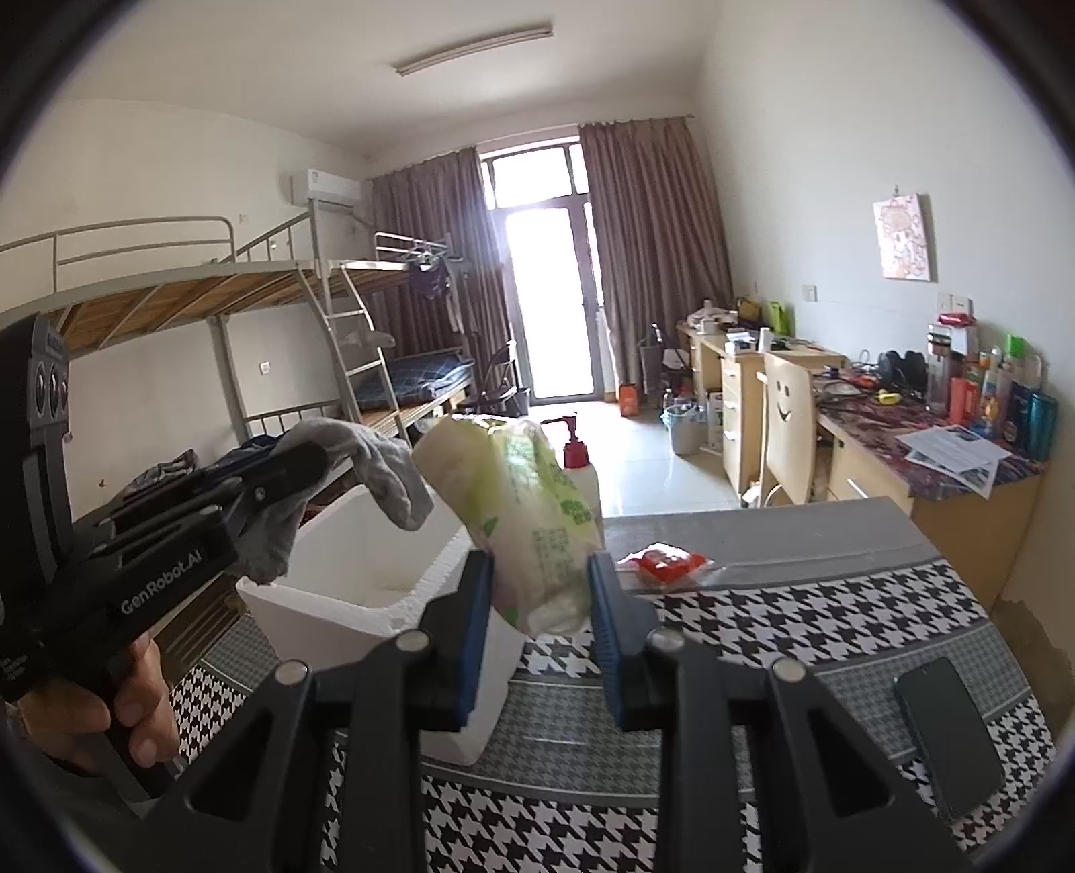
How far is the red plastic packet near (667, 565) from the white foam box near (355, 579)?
~32.3 cm
